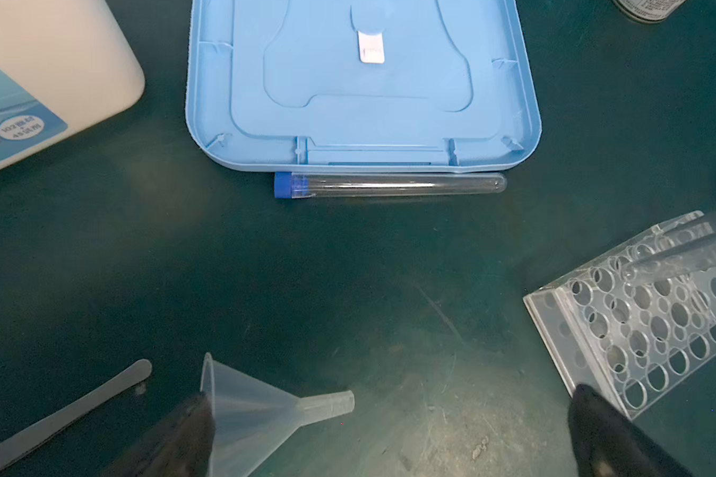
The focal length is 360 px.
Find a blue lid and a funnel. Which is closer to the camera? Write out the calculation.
Blue lid: pixel (360, 63), depth ≈ 26.6 cm
Funnel: pixel (258, 415), depth ≈ 19.0 cm
Compare the depths: 19.0 < 26.6
Answer: funnel
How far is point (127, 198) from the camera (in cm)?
21.2
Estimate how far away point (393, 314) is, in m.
0.221
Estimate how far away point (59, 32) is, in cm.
15.6
